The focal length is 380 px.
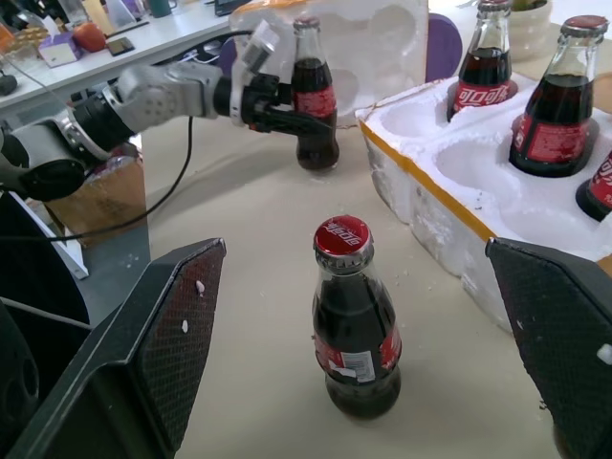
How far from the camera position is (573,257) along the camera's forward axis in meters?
0.077

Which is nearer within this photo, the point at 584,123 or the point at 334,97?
the point at 584,123

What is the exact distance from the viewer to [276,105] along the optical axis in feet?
1.463

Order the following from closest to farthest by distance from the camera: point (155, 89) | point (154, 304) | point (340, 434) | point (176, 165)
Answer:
point (154, 304), point (340, 434), point (155, 89), point (176, 165)

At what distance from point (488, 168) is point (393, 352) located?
0.207m

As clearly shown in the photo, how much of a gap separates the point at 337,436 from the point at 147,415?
24.8 centimetres

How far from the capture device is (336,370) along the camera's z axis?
0.744ft

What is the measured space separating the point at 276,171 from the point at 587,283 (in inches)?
18.56

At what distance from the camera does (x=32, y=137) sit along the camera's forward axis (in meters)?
0.406

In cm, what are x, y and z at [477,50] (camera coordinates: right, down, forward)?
(16.7, -17.0, 35.6)

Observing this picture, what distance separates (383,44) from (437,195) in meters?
0.279

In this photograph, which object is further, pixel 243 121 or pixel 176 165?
pixel 176 165

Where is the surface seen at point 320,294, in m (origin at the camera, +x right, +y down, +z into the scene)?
(0.010, 0.035, 0.206)

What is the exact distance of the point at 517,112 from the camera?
1.192 ft

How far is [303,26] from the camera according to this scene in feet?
1.319

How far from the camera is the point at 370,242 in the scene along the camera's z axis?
0.587 feet

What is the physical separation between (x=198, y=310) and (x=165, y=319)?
0.015 meters

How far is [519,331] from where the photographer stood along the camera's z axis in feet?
0.278

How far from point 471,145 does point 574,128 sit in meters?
0.077

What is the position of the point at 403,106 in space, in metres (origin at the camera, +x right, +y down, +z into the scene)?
(0.108, -0.131, 0.403)

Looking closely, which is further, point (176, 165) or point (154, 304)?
point (176, 165)

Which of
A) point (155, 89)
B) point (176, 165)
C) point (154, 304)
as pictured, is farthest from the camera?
point (176, 165)

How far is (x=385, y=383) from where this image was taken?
24.9cm
